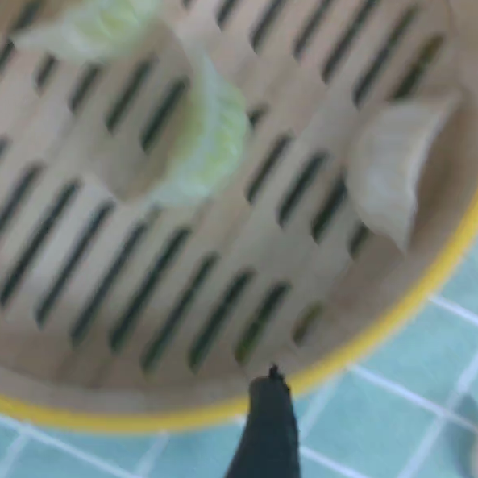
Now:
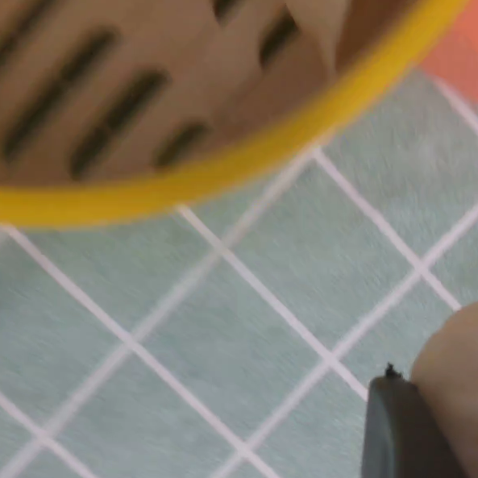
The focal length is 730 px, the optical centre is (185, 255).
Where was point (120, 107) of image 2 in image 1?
[262, 311]
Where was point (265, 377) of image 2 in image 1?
[402, 447]
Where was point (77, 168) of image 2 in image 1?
[241, 354]
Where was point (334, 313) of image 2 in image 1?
[441, 386]
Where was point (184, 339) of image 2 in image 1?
[335, 437]
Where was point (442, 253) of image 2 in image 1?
out of view
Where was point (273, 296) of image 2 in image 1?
[392, 387]
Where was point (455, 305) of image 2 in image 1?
out of view
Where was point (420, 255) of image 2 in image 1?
out of view
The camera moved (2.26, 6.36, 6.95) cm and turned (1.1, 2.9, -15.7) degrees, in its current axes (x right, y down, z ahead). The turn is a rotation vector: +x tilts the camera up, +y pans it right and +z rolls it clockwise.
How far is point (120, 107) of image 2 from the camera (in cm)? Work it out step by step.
Match in image 1: (262, 311)
Lens distortion: small
With the camera's turn undone = (262, 311) rotated by (-1.1, -2.9, 15.7) degrees = (206, 338)
Shift in y = 338 - 107 = 231 px
Pixels from centre = 338 - 255 = 83 px
Depth = (focal length * move down - pixels from centre * move ahead) / shift = (730 * 6.36 - 83 * 6.95) / 231 = (4642.8 - 576.85) / 231 = 4065.95 / 231 = 17.6 cm
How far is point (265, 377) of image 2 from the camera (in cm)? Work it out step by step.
Match in image 1: (402, 447)
Lens distortion: small
With the camera's turn undone = (402, 447) rotated by (-1.1, -2.9, 15.7) degrees = (303, 506)
Shift in y = 506 - 377 = 129 px
Pixels from centre = 506 - 255 = 251 px
Depth = (focal length * move down - pixels from centre * move ahead) / shift = (730 * 6.36 - 251 * 6.95) / 129 = (4642.8 - 1744.45) / 129 = 2898.35 / 129 = 22.5 cm
